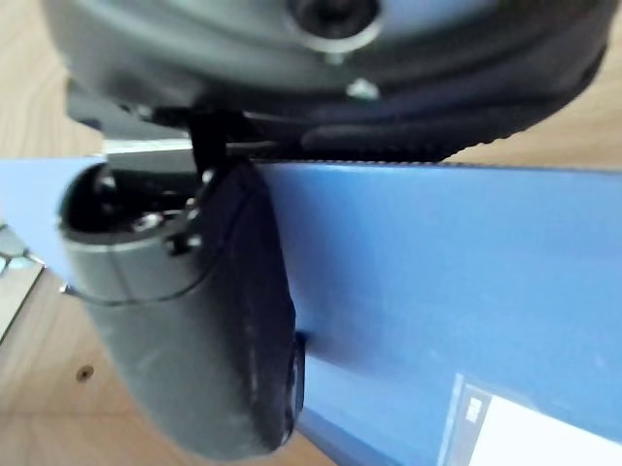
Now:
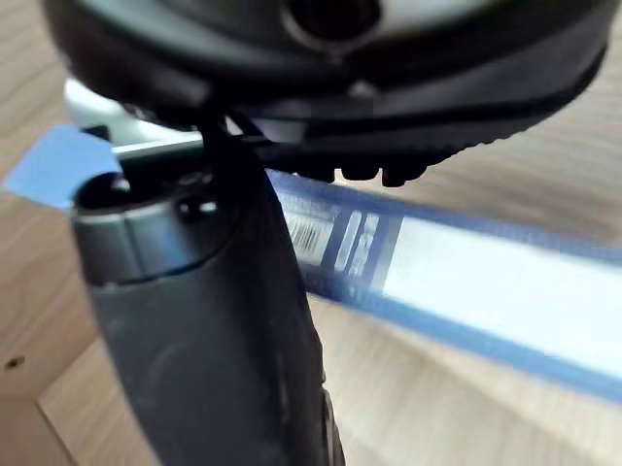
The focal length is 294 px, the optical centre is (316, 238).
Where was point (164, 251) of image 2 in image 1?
moved
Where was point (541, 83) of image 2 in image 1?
on the gripper
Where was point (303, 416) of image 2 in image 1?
on the gripper
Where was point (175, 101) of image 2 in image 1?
on the gripper
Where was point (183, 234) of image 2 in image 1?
moved
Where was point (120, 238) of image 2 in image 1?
moved
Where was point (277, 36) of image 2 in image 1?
on the gripper
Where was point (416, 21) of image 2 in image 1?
on the gripper
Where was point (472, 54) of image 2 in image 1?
on the gripper
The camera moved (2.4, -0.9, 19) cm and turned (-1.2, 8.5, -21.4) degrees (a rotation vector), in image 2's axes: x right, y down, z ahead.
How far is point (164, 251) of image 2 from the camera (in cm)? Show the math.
In image 1: it moved, so can't triangulate
Depth by eye: about 4.5 cm
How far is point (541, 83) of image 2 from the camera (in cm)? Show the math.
In image 1: it moves with the camera, so can't triangulate
Depth by eye: about 5.2 cm
